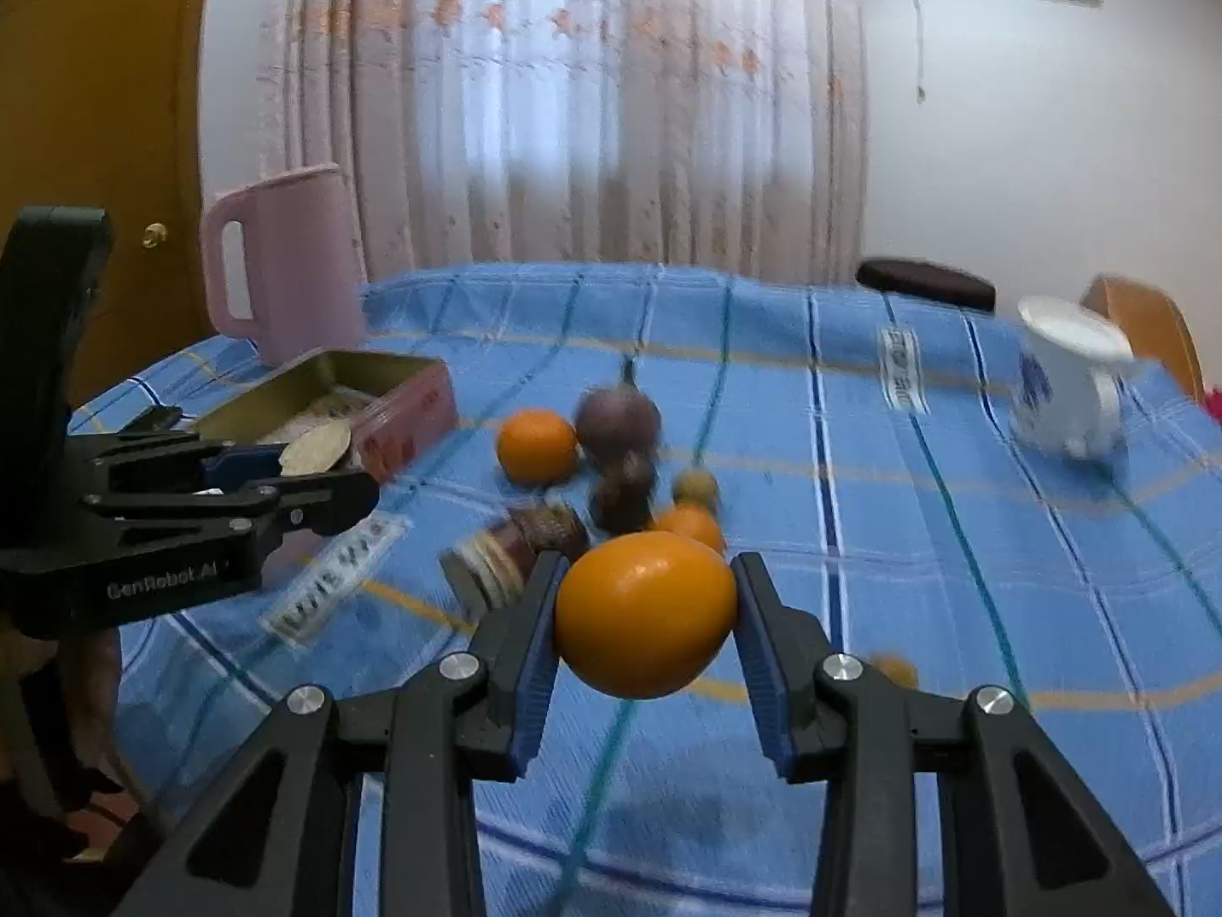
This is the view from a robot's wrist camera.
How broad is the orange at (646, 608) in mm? 34 millimeters
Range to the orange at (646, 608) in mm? 93 millimeters
